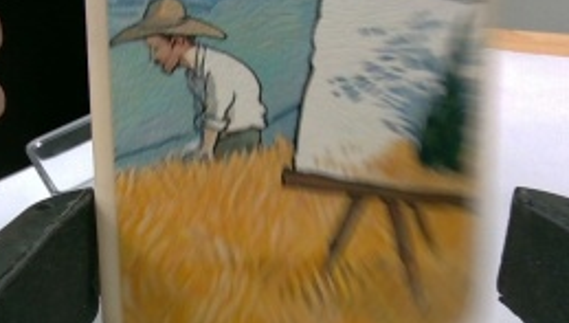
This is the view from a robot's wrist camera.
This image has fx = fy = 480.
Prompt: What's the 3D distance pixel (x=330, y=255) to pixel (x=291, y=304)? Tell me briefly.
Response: A string stretched from pixel (x=330, y=255) to pixel (x=291, y=304) would measure 10 millimetres.

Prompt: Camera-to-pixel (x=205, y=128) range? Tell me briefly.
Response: The camera sees pixel (x=205, y=128) at a depth of 86 millimetres.

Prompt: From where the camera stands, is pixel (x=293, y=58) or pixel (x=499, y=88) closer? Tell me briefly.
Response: For pixel (x=293, y=58) versus pixel (x=499, y=88), closer to the camera is pixel (x=293, y=58).

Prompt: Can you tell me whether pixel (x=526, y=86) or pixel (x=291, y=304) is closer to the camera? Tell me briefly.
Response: Between pixel (x=526, y=86) and pixel (x=291, y=304), the one that comes first in depth is pixel (x=291, y=304).

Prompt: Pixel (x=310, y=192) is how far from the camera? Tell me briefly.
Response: Pixel (x=310, y=192) appears at a camera distance of 83 millimetres.

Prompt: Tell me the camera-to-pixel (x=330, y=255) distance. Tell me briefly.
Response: Pixel (x=330, y=255) has a depth from the camera of 80 millimetres.

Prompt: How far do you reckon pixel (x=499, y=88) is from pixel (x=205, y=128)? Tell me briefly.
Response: Measured point to point, pixel (x=499, y=88) and pixel (x=205, y=128) are 338 millimetres apart.

